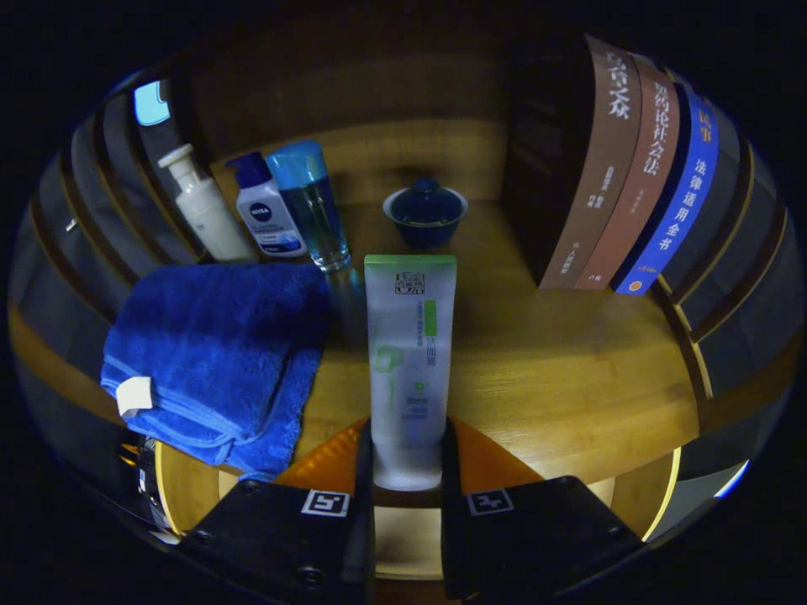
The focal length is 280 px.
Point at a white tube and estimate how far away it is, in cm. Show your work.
Position in the image: (409, 280)
Endpoints: (371, 372), (448, 372)
Apparent size = 448 - 371 = 77 px
Actual size ≈ 3.3 cm
Distance from the camera = focal length * actual size / apparent size = 280 * 3.3 / 77 = 12.0 cm
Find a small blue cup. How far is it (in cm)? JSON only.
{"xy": [424, 208], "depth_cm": 21.3}
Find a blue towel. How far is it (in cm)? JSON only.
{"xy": [223, 324], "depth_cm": 14.3}
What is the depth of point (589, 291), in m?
0.211
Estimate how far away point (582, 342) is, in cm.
18.2
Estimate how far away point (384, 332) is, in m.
0.113
